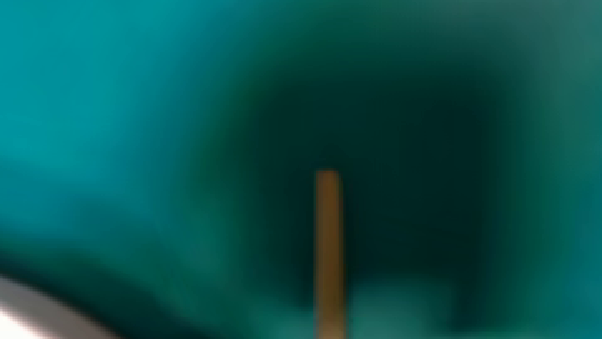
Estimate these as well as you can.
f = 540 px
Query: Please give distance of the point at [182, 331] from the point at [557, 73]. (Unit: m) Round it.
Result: About 0.09 m.
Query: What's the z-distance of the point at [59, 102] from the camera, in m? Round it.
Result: Maybe 0.11 m.
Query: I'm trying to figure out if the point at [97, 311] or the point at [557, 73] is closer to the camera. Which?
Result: Should be the point at [557, 73].
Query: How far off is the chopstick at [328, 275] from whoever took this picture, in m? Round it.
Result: Maybe 0.10 m.
